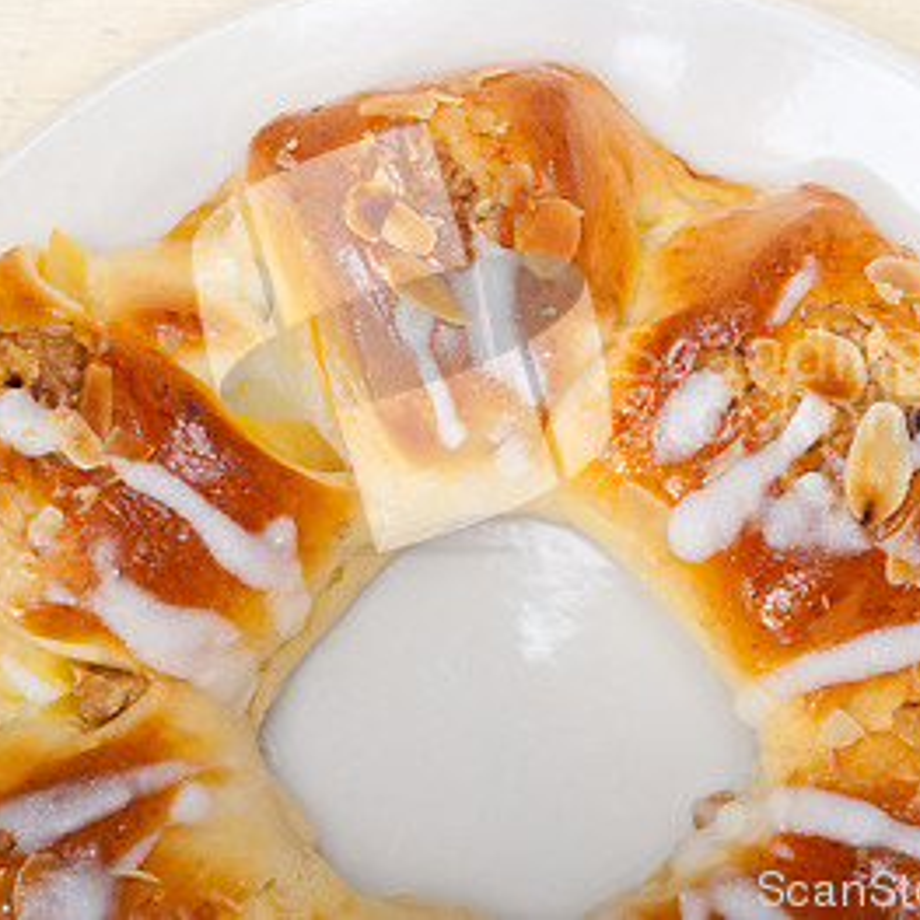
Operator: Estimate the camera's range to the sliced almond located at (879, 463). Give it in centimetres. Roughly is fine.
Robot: 38 cm, roughly.
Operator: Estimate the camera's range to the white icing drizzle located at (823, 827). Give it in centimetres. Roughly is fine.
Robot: 38 cm, roughly.
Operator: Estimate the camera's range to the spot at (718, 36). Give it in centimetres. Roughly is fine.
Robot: 41 cm, roughly.
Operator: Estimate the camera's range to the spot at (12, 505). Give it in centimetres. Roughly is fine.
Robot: 38 cm, roughly.
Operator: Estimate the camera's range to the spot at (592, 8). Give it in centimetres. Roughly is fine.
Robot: 41 cm, roughly.
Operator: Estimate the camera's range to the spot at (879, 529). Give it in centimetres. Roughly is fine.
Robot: 38 cm, roughly.
